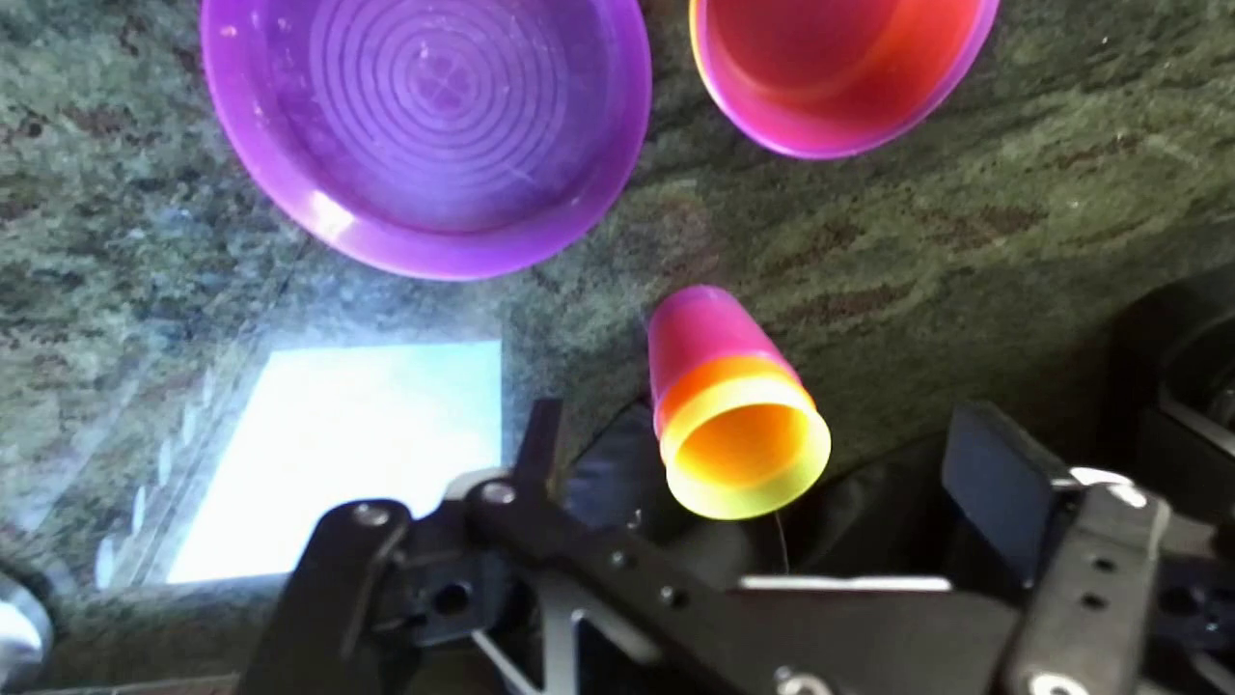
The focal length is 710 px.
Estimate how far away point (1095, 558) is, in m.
0.092
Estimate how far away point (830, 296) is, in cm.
42.5
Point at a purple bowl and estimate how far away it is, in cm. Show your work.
Location: (435, 119)
Edge pixels: (230, 139), (643, 139)
Size in pixels = 643 - 230 = 413 px
Actual size: about 18.1 cm
Distance = focal length * actual size / size in pixels = 710 * 18.1 / 413 = 31.1 cm
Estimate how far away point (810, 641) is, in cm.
8.1
